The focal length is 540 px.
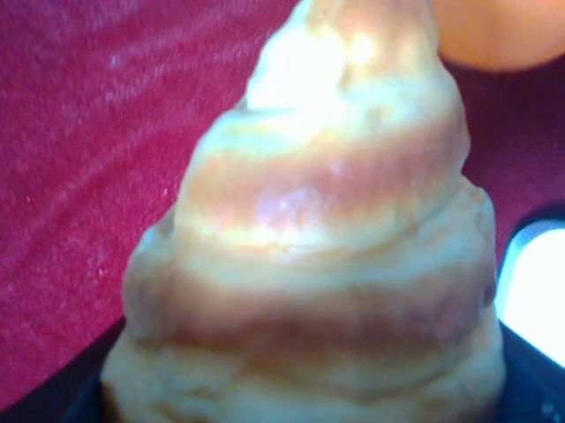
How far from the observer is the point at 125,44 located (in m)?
0.215

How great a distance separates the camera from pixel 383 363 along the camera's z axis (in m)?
0.075

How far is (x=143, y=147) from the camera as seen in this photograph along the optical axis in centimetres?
23.1

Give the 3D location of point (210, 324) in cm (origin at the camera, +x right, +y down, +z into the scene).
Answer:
(-1.0, 1.6, 7.6)

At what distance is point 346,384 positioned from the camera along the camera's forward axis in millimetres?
73

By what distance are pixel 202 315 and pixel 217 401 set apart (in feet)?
0.038

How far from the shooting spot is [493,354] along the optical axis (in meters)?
0.087

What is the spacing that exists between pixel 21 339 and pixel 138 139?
0.126 meters

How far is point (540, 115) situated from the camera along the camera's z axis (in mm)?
217

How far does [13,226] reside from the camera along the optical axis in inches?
9.80

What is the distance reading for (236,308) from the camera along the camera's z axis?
0.245ft

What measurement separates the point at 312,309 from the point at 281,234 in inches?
0.44

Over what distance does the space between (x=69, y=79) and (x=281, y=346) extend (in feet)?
0.611

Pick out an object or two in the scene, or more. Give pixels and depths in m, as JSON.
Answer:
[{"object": "croissant", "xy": [327, 265], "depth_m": 0.075}]

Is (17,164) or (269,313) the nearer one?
(269,313)

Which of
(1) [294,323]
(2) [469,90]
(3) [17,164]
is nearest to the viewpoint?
(1) [294,323]

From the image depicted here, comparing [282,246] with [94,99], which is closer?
[282,246]

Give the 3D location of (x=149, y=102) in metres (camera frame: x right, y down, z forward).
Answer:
(-0.055, -0.044, 0.224)
